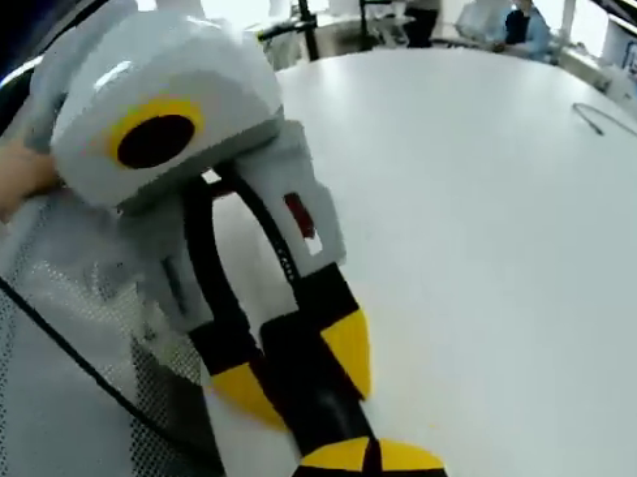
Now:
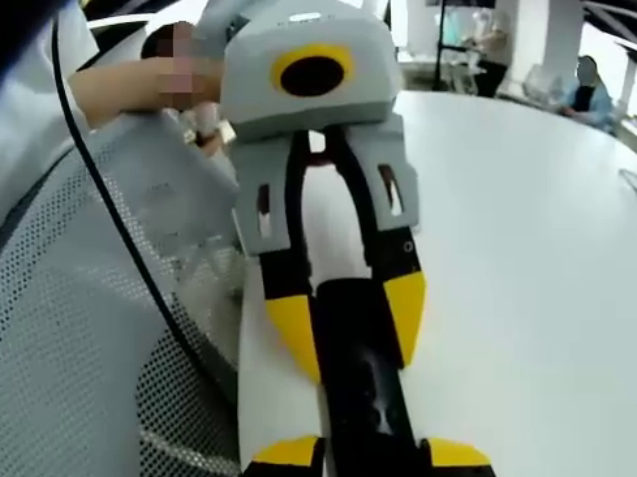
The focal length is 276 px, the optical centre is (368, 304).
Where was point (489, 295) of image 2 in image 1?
[446, 292]
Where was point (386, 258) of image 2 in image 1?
[315, 306]
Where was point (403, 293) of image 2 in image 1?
[343, 338]
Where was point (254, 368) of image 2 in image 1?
[226, 430]
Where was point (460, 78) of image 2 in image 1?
[388, 30]
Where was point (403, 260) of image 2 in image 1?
[335, 303]
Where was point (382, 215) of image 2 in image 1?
[300, 258]
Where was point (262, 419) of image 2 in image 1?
[248, 474]
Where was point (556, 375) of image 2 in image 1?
[531, 368]
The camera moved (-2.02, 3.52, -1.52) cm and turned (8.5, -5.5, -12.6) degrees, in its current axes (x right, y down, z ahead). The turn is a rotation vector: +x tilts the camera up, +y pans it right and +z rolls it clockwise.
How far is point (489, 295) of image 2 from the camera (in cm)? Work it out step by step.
Match in image 1: (446, 292)
Lens distortion: too large to triangulate
Depth ~ 17.5 cm
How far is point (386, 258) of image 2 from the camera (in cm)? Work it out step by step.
Match in image 1: (315, 306)
Lens distortion: small
With the camera's turn undone = (315, 306) rotated by (-8.5, 5.5, 12.6) degrees = (338, 338)
Disparity in y = 338 - 258 = 80 px
Pixels from centre = 338 - 304 = 34 px
Depth = (focal length * move down - pixels from centre * move ahead) / disparity = (276 * 3.52 - 34 * (-1.52)) / 80 = (971.52 - (-51.68)) / 80 = 1023.2 / 80 = 12.8 cm
